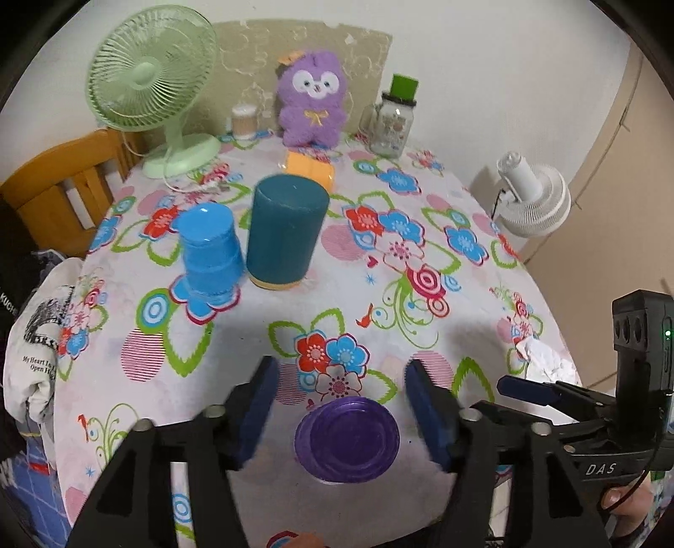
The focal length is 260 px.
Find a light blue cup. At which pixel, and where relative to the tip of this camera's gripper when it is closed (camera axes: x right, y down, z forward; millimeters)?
(209, 249), offset (-111, -73, 70)

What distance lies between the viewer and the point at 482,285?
0.32m

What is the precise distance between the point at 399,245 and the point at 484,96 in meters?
0.63

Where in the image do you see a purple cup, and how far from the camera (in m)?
[346, 439], 0.128 m

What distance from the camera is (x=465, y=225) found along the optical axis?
400 millimetres

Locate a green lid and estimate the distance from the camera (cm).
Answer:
(404, 88), 36.6 cm

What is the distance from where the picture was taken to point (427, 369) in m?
0.24

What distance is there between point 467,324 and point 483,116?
0.70 meters

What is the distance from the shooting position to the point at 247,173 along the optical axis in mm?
387

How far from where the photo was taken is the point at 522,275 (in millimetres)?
360

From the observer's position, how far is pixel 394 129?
43.3 centimetres

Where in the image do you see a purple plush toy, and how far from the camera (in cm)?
[314, 99], 39.0 cm

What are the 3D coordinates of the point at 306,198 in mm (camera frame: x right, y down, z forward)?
(-26, -76, 195)

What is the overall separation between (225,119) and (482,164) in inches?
31.69

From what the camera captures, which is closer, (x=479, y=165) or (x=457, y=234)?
(x=457, y=234)

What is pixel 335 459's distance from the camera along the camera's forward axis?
120mm

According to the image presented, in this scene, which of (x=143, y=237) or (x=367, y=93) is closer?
(x=143, y=237)

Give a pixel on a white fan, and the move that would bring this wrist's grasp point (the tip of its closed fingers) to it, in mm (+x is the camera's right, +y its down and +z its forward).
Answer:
(532, 196), offset (593, -334, 461)

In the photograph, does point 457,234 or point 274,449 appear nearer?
point 274,449

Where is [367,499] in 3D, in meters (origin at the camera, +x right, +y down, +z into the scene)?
(0.024, 0.171, 0.166)

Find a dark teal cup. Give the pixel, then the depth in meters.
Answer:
(285, 232), 0.200 meters

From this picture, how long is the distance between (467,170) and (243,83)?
0.73 metres

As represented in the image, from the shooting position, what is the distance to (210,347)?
0.22 metres
